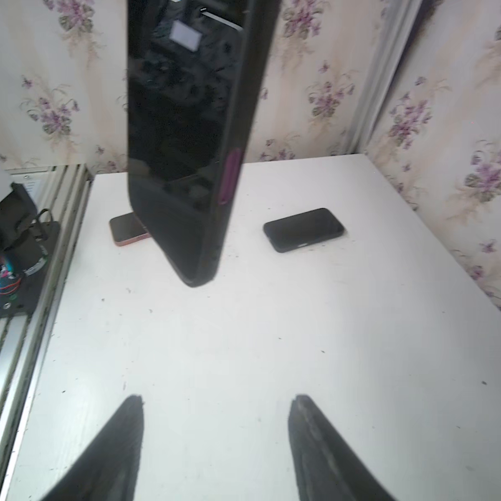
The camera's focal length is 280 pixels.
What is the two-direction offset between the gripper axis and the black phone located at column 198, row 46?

Move the gripper 0.3 centimetres to the left and 10.0 centimetres up.

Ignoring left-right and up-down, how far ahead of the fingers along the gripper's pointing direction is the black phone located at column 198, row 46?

Close to 3.6 centimetres.

